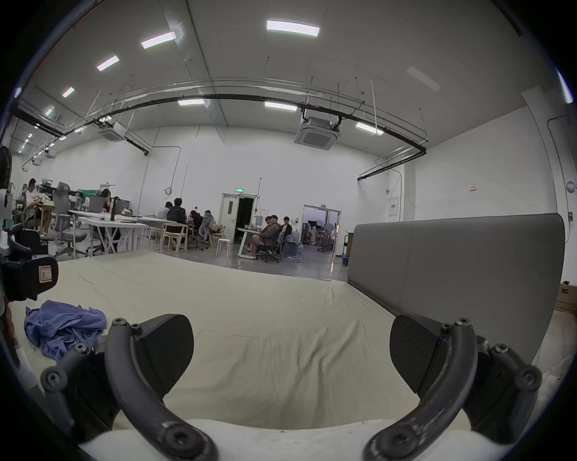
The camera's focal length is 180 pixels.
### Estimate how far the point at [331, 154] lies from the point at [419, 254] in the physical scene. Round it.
My estimate is 790 centimetres.

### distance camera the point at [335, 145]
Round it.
The depth is 754 centimetres.

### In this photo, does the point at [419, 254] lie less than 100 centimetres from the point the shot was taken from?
yes

